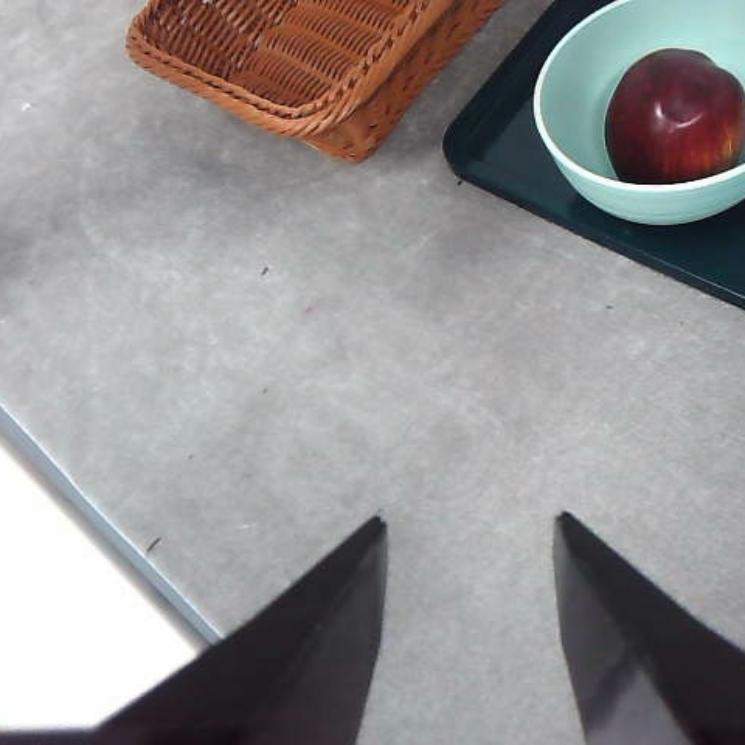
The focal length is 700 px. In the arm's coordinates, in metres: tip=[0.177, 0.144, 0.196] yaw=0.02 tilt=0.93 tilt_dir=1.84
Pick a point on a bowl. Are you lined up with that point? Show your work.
Bowl: pixel (568, 109)
Spot straight below the gripper: (604, 665)
Gap right in the image ≈ 0.011 m (measured parallel to the ground, though from here the point appears left of the landing spot)
Gap up in the image ≈ 0.243 m
Image right, in the arm's axes = (cos(yaw), sin(yaw)) = (cos(0.02), sin(0.02)) = (1.000, 0.020)
Image up, in the arm's axes = (-sin(yaw), cos(yaw)) = (-0.020, 1.000)
Move = gap right * image right + gap up * image up = 0.011 * (1.000, 0.020) + 0.243 * (-0.020, 1.000) = (0.006, 0.243) m
New position = tip + move = (0.177, 0.144) + (0.006, 0.243) = (0.183, 0.387) m
Length of the move = sqrt(0.006^2 + 0.243^2) = 0.243 m
Lined up (within 0.02 m)? 0.243 >= 0.02, so no
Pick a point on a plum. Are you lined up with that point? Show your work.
Plum: pixel (675, 115)
Spot straight below the gripper: (604, 665)
Gap right in the image ≈ 0.057 m
Gap up in the image ≈ 0.209 m
Image right, in the arm's axes = (cos(yaw), sin(yaw)) = (cos(0.02), sin(0.02)) = (1.000, 0.020)
Image up, in the arm's axes = (-sin(yaw), cos(yaw)) = (-0.020, 1.000)
Move = gap right * image right + gap up * image up = 0.057 * (1.000, 0.020) + 0.209 * (-0.020, 1.000) = (0.053, 0.210) m
New position = tip + move = (0.177, 0.144) + (0.053, 0.210) = (0.230, 0.354) m
Length of the move = sqrt(0.053^2 + 0.210^2) = 0.217 m
Lined up (within 0.02 m)? 0.217 >= 0.02, so no
